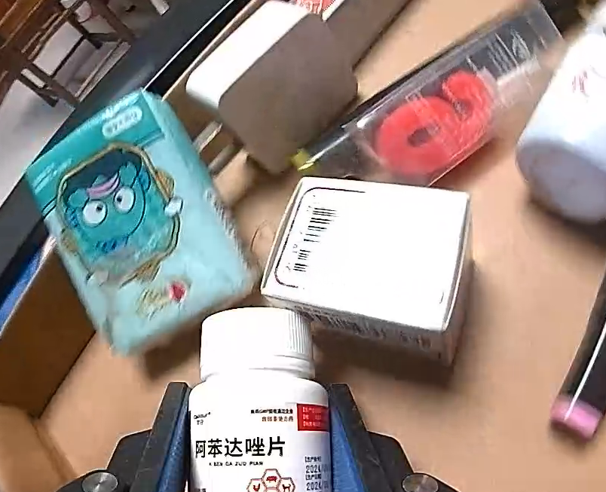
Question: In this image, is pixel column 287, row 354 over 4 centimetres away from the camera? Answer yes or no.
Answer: yes

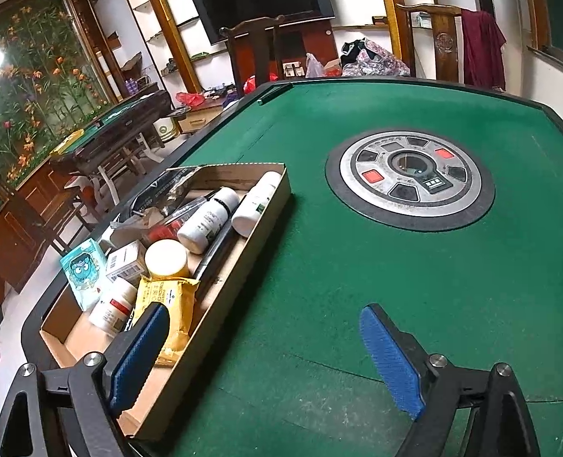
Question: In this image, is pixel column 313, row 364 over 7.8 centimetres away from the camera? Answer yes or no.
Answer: yes

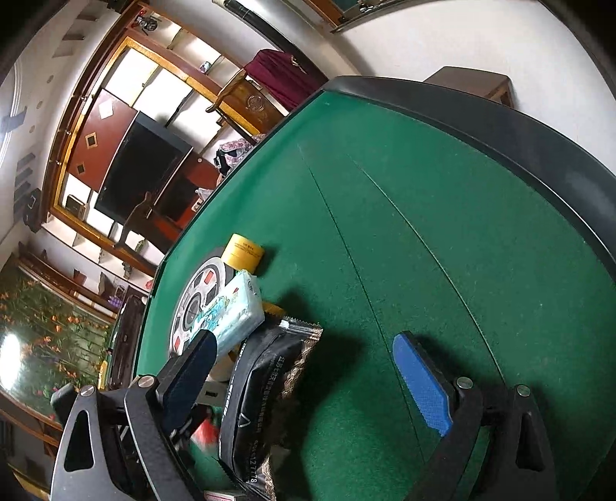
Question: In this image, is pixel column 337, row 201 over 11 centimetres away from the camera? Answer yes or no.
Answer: yes

